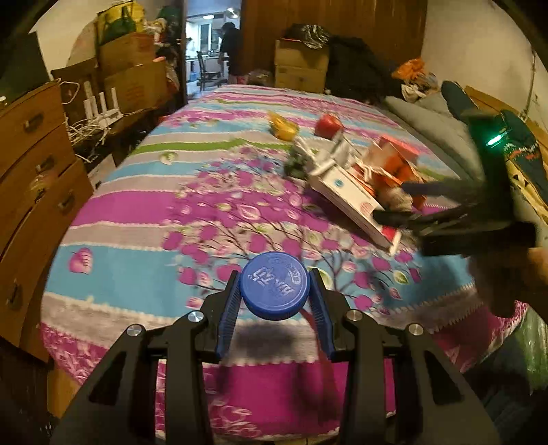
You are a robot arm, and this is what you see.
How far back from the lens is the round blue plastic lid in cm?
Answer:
10.7 cm
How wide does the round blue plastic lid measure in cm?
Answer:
3.6 cm
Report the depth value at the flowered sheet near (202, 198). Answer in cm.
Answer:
26.9 cm
